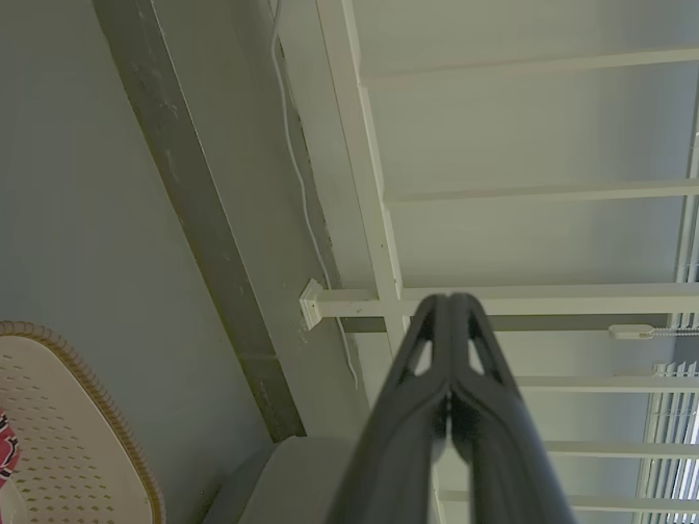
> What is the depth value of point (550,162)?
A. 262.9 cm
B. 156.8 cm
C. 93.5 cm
C
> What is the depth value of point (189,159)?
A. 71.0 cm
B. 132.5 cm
A
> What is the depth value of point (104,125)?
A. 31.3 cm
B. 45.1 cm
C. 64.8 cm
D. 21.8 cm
C
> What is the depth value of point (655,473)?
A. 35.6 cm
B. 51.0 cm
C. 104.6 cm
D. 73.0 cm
C
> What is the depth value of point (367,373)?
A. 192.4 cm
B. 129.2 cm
B
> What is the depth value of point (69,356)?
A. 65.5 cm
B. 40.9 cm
B
